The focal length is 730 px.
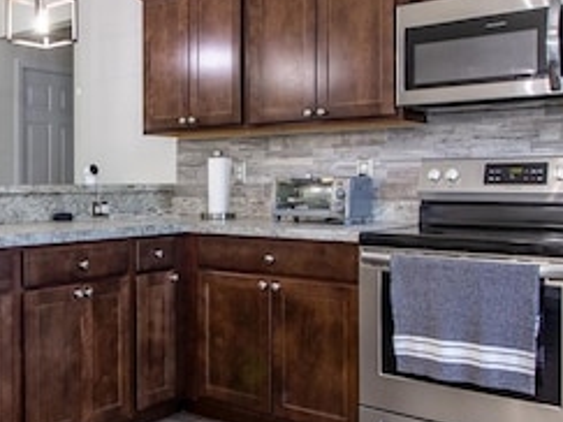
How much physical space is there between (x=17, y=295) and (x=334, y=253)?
1308mm

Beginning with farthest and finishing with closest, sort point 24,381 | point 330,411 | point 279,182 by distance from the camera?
point 279,182 > point 330,411 > point 24,381

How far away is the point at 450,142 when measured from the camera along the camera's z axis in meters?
3.56

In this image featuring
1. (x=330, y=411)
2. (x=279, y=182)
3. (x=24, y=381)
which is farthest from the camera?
(x=279, y=182)

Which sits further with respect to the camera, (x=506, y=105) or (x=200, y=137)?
(x=200, y=137)

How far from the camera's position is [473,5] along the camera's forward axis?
3105 millimetres

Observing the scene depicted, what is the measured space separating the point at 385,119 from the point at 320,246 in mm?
681

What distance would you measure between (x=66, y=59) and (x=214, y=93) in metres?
2.38

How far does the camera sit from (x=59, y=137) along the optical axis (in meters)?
5.48

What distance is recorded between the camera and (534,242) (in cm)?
264

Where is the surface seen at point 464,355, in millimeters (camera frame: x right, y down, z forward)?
(608, 507, 2694)

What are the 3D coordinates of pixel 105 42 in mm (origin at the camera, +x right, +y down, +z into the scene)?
(-1156, -1097, 4640)

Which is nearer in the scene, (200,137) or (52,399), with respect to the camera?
(52,399)

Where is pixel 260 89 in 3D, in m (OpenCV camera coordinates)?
(-0.13, -0.60, 3.67)

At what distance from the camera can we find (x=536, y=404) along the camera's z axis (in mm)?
2630

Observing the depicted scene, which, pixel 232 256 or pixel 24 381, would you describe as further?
pixel 232 256

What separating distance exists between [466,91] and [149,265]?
1.52 meters

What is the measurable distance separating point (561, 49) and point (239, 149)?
175 centimetres

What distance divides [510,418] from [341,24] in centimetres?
180

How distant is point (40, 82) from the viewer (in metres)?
5.48

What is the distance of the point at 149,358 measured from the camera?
3.31 metres

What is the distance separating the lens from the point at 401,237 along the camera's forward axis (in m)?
2.85

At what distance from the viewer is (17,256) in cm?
261
